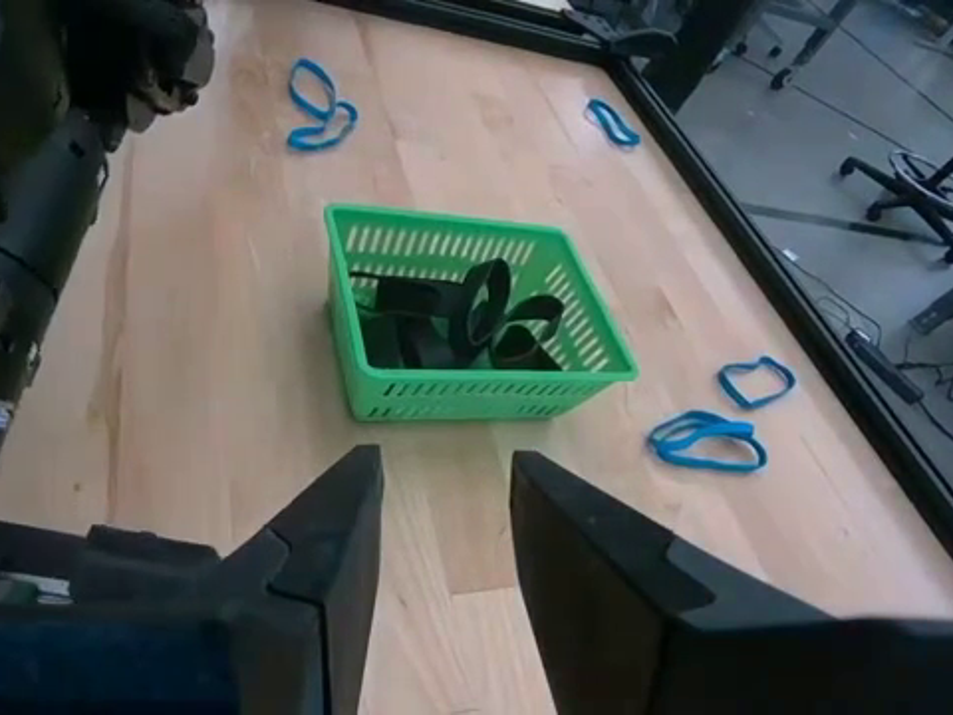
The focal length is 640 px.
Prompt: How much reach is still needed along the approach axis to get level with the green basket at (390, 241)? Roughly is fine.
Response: Looks like 26 cm.

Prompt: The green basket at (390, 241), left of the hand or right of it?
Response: It's left for the green basket at (390, 241).

